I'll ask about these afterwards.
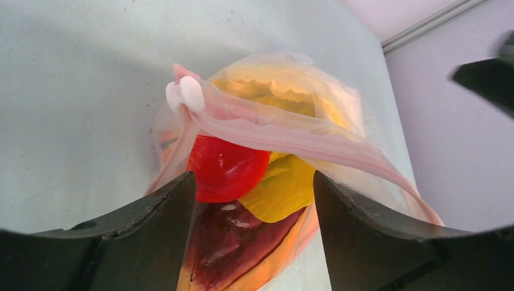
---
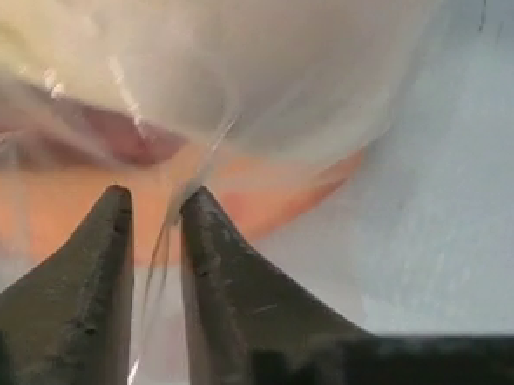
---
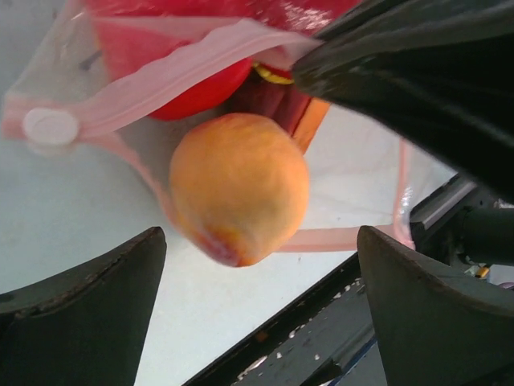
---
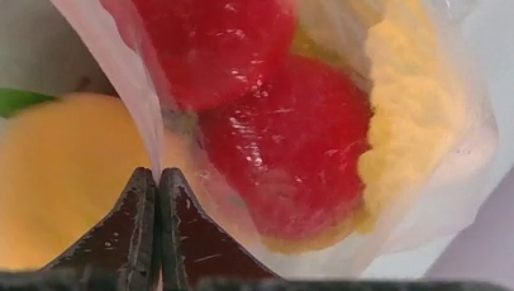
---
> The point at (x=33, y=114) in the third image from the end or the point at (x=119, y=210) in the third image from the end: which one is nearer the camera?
The point at (x=119, y=210) in the third image from the end
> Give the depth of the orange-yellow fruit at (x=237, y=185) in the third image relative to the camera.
Roughly 0.155 m
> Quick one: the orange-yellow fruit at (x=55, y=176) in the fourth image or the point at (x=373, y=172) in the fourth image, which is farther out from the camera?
The point at (x=373, y=172) in the fourth image
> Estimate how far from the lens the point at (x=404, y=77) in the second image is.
Roughly 0.208 m
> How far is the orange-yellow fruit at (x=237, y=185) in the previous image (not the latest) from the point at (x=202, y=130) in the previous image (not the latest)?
Roughly 0.035 m
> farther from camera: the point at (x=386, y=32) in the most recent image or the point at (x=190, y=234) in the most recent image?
The point at (x=386, y=32) in the most recent image
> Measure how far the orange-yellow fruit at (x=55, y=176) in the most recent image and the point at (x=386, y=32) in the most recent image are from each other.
Roughly 0.140 m
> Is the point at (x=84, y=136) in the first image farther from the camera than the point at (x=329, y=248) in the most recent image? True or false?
False
